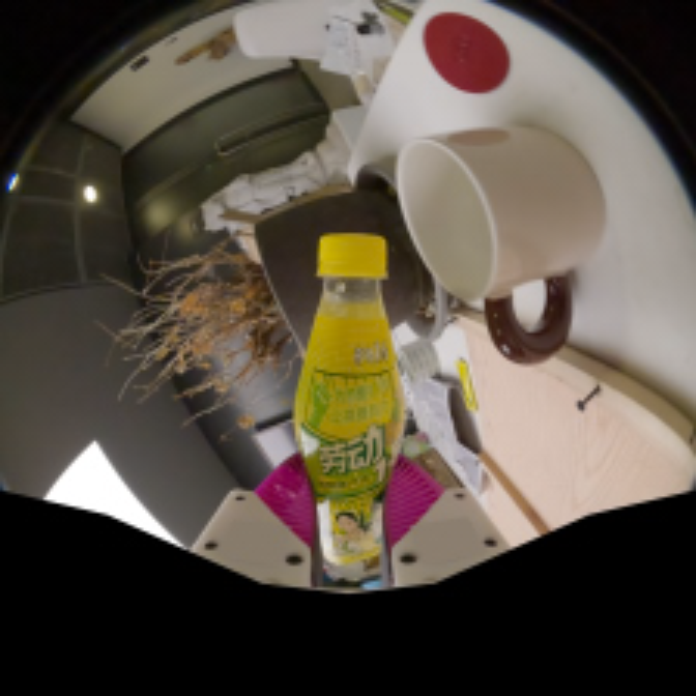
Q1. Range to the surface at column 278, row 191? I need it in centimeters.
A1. 175.8

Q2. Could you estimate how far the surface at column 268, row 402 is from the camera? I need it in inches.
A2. 101.5

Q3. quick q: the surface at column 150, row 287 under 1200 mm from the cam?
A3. No

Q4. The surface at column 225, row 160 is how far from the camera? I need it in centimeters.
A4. 218.2

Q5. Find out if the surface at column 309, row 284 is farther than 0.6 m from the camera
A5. No

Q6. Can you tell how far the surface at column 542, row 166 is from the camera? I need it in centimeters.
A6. 7.2

